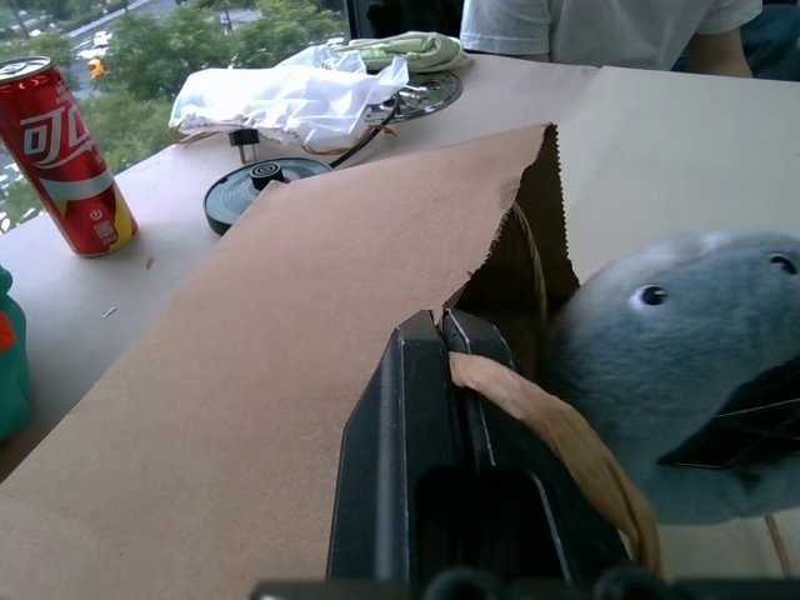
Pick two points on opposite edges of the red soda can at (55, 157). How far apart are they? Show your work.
Actual size: about 5.4 cm
Opposite edges: (24, 174), (92, 138)
Size in pixels = sqrt((92 - 24)^2 + (174 - 138)^2) = 77 px
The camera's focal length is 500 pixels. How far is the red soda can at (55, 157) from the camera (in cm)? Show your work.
Distance = focal length * actual size / size in pixels = 500 * 5.4 / 77 = 35.1 cm
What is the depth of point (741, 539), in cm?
19.8
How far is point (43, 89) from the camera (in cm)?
33.8
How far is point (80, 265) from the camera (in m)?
0.396
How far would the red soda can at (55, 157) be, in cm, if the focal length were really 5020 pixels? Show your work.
Distance = focal length * actual size / size in pixels = 5020 * 5.4 / 77 = 352.1 cm
